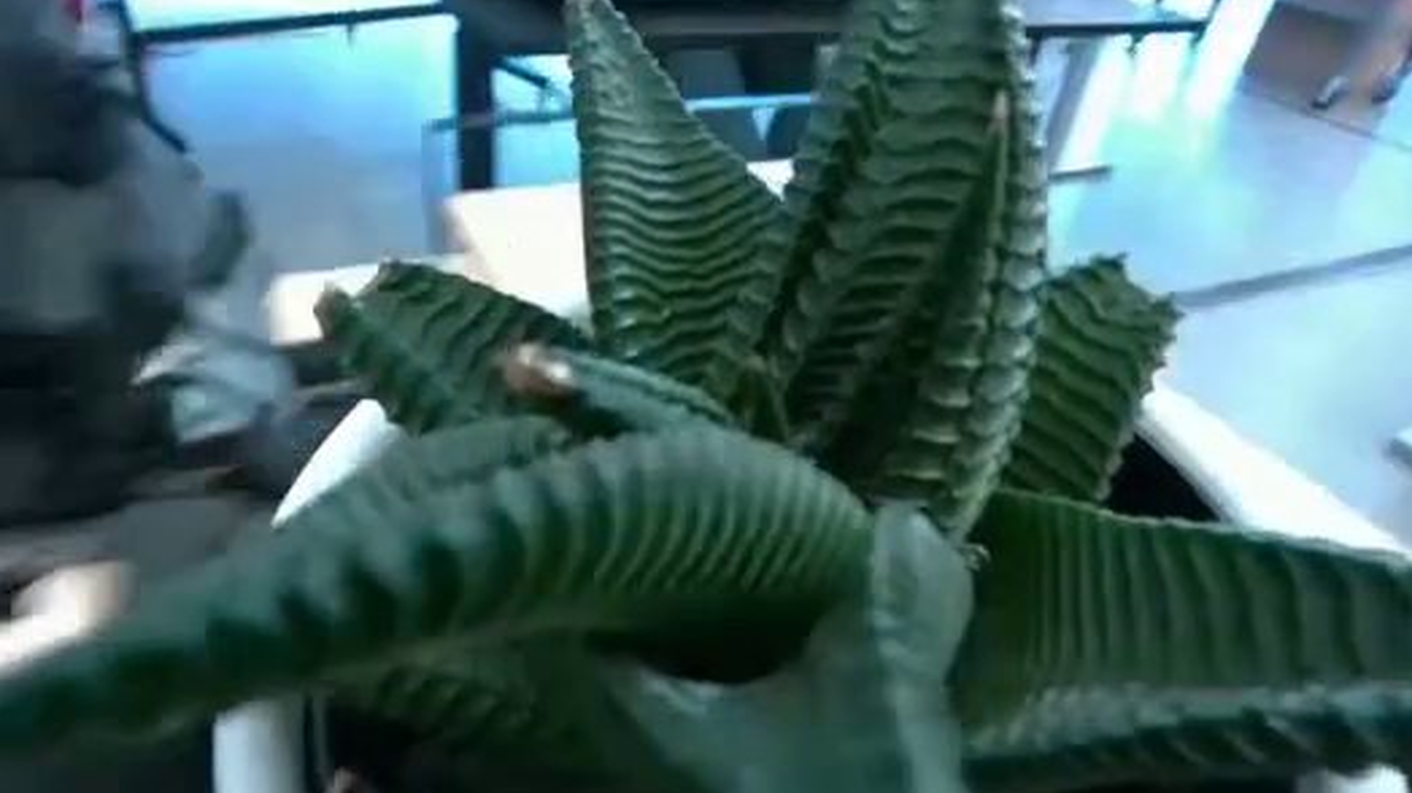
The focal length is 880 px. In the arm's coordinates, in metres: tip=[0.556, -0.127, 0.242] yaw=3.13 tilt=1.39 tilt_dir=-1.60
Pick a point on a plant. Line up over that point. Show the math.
Plant: at (724, 573)
Where the gripper would land: (763, 536)
Gap right in the picture ≈ -0.010 m
Gap up in the picture ≈ -0.038 m
Picture right, in the arm's axes = (cos(yaw), sin(yaw)) = (cos(3.13), sin(3.13)) = (-1.000, 0.012)
Picture up, in the arm's axes = (-sin(yaw), cos(yaw)) = (-0.012, -1.000)
Move = gap right · picture right + gap up · picture up = -0.010 · (-1.000, 0.012) + (-0.038) · (-0.012, -1.000) = (0.010, 0.038) m
Target = tip + move = (0.556, -0.127) + (0.010, 0.038) = (0.566, -0.089) m
Length of the move = √(0.010² + 0.038²) = 0.039 m
Already lined up (within 0.02 m)? 0.039 ≥ 0.02, so no
